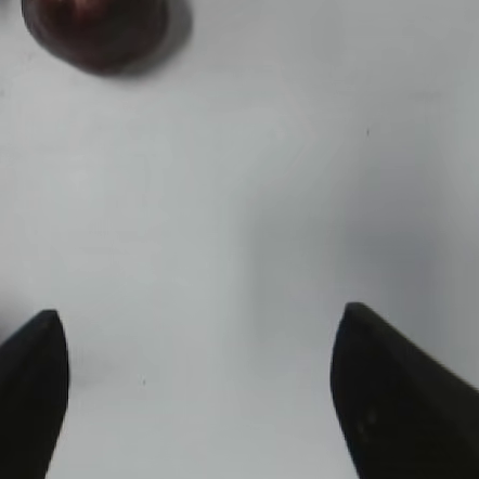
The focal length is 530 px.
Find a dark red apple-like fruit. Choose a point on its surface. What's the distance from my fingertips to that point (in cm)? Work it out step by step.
Where the fingertips would meet: at (204, 351), depth ≈ 12.1 cm
Dark red apple-like fruit: at (96, 35), depth ≈ 23.9 cm
Ahead = object depth - fingertip depth = 23.9 - 12.1 = 11.8 cm
Right of the fingertips ≈ -4.9 cm
Down from the fingertips ≈ -11.7 cm
Total distance = sqrt(ahead^2 + right^2 + down^2) = sqrt(11.8^2 + (-4.9)^2 + (-11.7)^2) = 17.3 cm
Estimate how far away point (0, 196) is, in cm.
31.7
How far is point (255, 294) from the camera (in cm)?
33.1
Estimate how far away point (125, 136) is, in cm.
31.2
